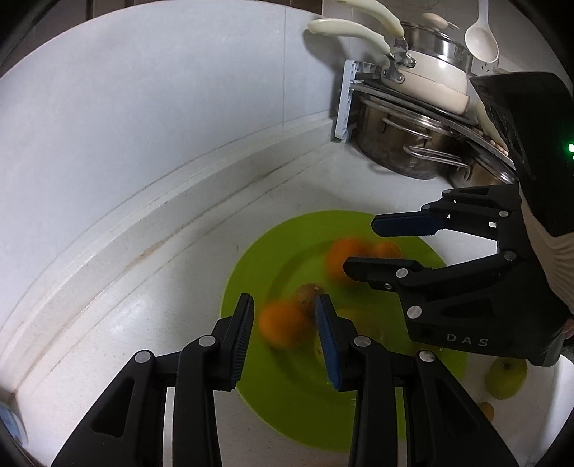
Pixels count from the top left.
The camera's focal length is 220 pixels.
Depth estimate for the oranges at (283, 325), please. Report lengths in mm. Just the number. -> 140
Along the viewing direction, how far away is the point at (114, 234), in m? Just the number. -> 0.170
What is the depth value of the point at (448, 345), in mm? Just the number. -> 67
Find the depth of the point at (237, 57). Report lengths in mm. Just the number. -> 171
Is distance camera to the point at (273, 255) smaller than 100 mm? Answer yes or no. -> no
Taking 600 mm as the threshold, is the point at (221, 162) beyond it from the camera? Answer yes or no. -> no
